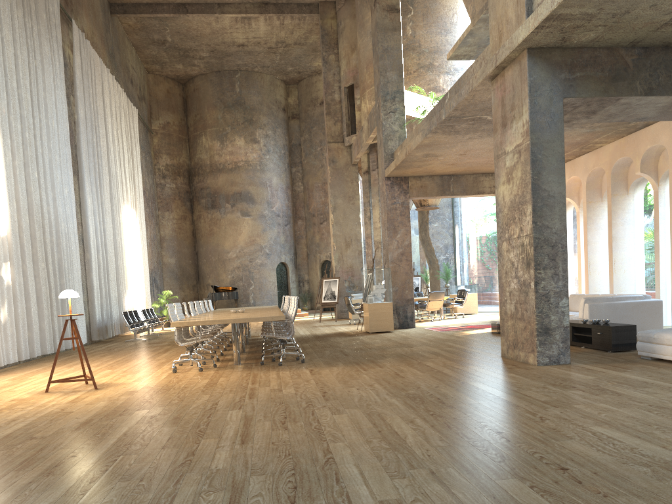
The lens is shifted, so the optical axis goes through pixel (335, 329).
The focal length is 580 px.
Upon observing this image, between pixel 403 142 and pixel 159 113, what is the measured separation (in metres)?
17.8

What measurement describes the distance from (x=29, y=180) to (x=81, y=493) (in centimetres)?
1048

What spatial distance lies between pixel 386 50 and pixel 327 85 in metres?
7.27

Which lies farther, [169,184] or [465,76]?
[169,184]

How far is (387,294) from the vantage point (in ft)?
163

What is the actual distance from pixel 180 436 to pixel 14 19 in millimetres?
11195

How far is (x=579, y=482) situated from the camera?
305 centimetres

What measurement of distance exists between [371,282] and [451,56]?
3865 centimetres

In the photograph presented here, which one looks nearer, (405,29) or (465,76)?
(465,76)

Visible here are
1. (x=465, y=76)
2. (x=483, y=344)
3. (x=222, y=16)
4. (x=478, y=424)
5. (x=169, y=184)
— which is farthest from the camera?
(x=169, y=184)

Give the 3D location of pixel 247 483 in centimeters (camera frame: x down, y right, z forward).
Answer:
(89, -51, 332)

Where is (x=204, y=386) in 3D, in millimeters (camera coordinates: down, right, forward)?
(690, -1616, 7082)

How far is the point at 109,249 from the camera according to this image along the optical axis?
17507 millimetres

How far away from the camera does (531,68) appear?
6.95m

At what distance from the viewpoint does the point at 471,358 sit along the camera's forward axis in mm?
8249

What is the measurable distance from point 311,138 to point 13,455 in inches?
1037

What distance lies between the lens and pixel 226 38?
23.5m

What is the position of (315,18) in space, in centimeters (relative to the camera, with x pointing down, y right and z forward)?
(-1200, -80, 2224)

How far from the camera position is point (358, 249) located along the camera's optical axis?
70.7 feet

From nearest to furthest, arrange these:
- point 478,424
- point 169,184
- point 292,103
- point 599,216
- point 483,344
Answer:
1. point 478,424
2. point 483,344
3. point 599,216
4. point 169,184
5. point 292,103

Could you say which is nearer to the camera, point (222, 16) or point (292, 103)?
point (222, 16)

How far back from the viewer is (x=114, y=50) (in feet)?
67.4

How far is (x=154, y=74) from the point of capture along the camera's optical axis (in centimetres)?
2683
